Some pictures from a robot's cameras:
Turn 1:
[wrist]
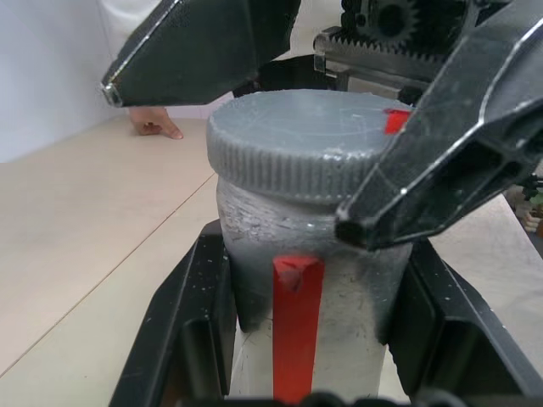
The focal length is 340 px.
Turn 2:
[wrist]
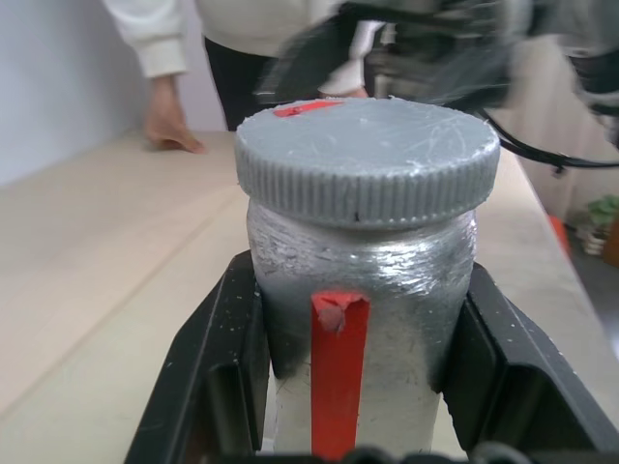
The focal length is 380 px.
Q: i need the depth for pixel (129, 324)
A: 0.313 metres
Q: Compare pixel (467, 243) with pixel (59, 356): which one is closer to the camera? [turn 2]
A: Pixel (467, 243)
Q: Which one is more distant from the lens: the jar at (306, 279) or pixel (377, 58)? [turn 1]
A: Pixel (377, 58)
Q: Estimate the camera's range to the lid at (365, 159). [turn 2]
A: 0.058 metres
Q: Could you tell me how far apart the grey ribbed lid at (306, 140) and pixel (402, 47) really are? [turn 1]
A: 0.044 metres
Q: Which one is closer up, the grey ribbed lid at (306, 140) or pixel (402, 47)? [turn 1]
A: The grey ribbed lid at (306, 140)
